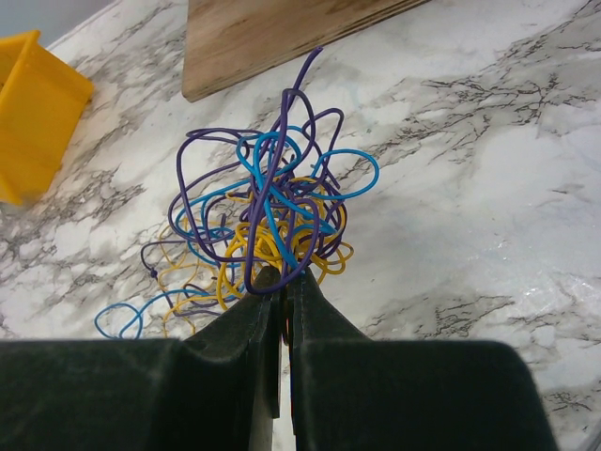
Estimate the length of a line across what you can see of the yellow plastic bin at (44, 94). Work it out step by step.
Physical size ≈ 15.0 cm
Opposite edges: (46, 51), (46, 190)
Size in the image = 190 - 51 = 139 px
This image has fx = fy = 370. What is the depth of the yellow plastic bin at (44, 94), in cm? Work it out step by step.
Depth = focal length * physical size / size in the image = 370 * 15.0 / 139 = 39.9 cm
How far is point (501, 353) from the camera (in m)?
0.034
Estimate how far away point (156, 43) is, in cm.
42.3
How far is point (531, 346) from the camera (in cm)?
17.9
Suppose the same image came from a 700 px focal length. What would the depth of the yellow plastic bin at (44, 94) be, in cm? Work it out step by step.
Depth = focal length * physical size / size in the image = 700 * 15.0 / 139 = 75.5 cm
